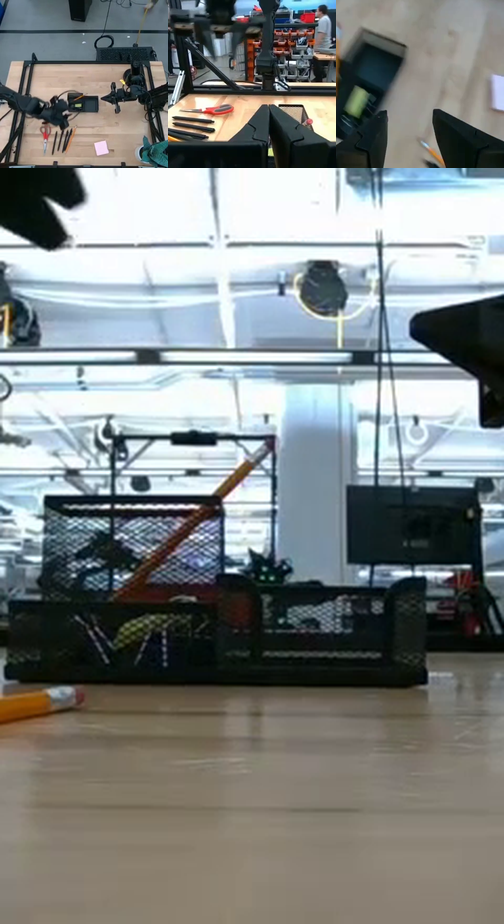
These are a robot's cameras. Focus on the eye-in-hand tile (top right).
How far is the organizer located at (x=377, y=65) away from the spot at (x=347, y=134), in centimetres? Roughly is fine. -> 15 centimetres
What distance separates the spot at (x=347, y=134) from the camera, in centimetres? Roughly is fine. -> 27 centimetres
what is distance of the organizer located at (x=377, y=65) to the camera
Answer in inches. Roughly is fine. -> 13 inches
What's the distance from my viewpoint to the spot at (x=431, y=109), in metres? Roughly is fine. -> 0.33 metres
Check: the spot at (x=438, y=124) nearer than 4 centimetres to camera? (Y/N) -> N
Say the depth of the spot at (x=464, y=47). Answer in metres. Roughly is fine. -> 0.41 metres
